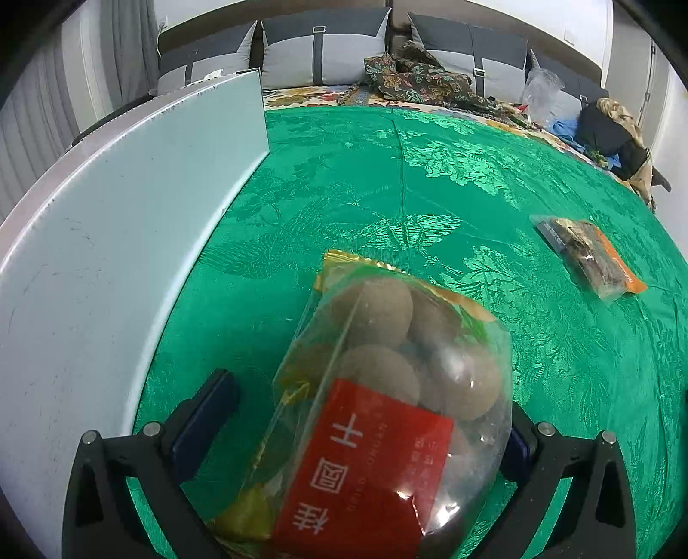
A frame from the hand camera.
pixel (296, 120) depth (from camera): 32 cm
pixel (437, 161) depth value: 23 cm
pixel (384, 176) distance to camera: 21 cm
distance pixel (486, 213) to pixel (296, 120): 29 cm
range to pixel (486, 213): 18 cm
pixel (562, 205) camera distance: 20 cm
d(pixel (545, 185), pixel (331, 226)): 27 cm
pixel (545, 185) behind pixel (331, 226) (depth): 6 cm
